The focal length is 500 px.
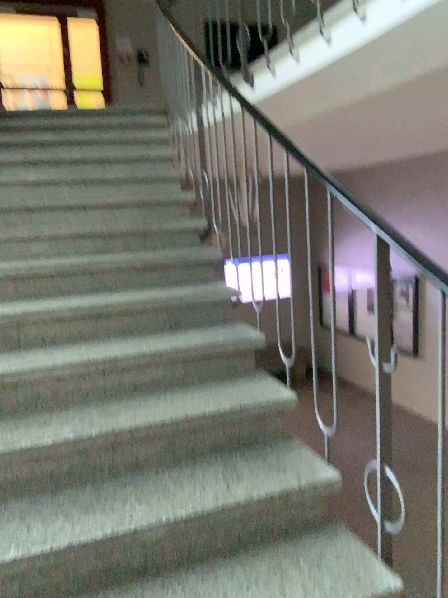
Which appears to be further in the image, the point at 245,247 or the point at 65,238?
the point at 65,238

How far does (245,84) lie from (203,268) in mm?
1406

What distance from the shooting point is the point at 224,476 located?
1617mm

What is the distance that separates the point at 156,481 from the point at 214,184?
1.59 metres

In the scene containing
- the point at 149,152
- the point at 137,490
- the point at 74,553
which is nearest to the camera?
the point at 74,553

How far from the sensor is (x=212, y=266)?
271 cm

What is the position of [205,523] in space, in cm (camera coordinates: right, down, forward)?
(-5, 65, 140)

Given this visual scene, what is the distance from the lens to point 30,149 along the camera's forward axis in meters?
3.77

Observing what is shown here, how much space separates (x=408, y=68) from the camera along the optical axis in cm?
244

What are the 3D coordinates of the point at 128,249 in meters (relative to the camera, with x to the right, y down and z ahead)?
(-0.52, -0.23, 2.71)

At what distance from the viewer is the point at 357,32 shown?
2.46m

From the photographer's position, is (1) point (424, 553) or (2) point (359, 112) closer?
(2) point (359, 112)

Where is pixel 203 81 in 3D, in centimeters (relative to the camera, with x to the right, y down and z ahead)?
(-11, -121, 286)

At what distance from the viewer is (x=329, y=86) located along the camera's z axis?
9.37ft

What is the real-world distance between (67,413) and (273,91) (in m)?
2.38

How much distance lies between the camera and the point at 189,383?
1977 millimetres

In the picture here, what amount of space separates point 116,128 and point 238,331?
2.56 m

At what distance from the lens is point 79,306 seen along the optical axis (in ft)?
7.37

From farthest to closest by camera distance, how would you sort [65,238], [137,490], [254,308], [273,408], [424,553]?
[424,553], [65,238], [254,308], [273,408], [137,490]

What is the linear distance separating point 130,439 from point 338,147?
3451 millimetres

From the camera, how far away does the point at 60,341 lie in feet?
6.82

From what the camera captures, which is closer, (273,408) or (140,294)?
(273,408)

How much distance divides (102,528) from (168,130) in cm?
336
